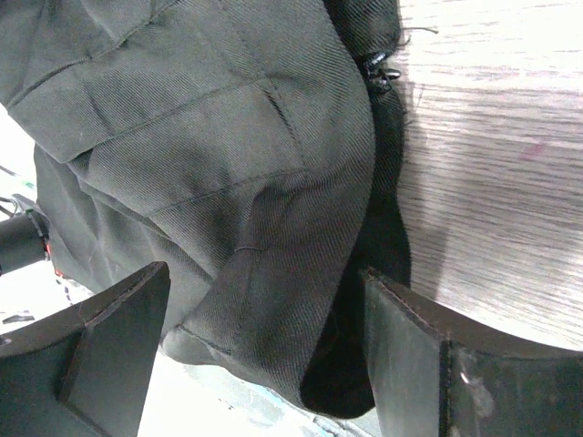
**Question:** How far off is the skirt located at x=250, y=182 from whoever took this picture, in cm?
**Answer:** about 17.9 cm

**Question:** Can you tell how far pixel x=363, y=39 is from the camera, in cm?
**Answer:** about 14.0 cm

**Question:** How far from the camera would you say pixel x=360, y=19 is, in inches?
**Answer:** about 5.5 in

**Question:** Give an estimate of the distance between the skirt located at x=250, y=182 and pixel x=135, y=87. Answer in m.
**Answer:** about 0.079 m

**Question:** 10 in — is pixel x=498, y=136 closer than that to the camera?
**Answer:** yes

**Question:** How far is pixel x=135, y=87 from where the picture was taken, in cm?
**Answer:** about 19.4 cm

